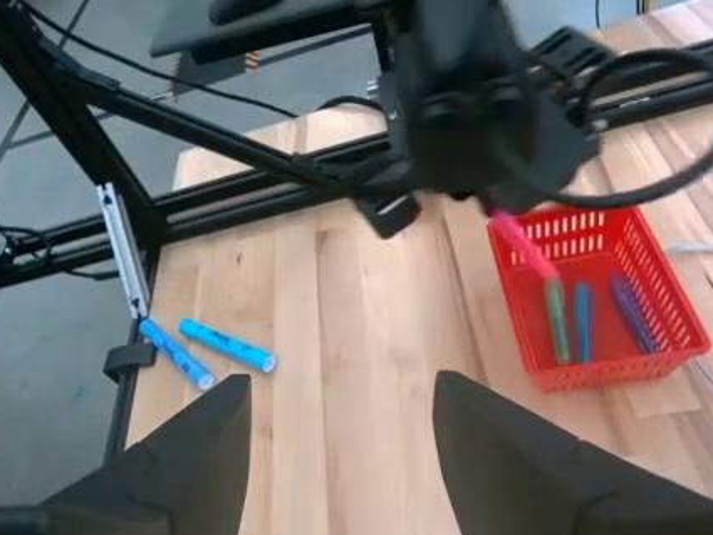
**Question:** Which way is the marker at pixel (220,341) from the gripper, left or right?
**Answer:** Left.

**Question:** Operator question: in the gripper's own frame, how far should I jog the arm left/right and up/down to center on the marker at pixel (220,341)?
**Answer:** 85 mm left, 169 mm down.

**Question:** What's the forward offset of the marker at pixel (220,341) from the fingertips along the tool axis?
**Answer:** 395 mm forward.

